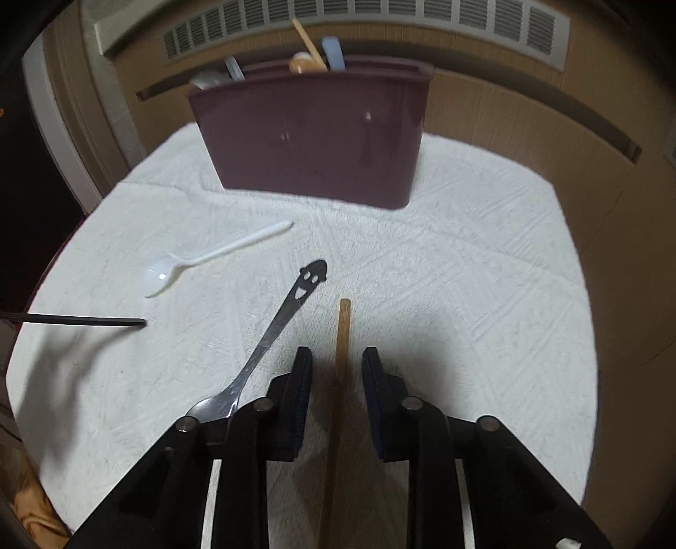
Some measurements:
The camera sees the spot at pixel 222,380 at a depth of 126 mm.
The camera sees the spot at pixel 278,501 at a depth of 91 mm.
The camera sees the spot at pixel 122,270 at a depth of 177 mm.
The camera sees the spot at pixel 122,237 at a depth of 203 mm.
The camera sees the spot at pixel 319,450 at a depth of 106 mm.
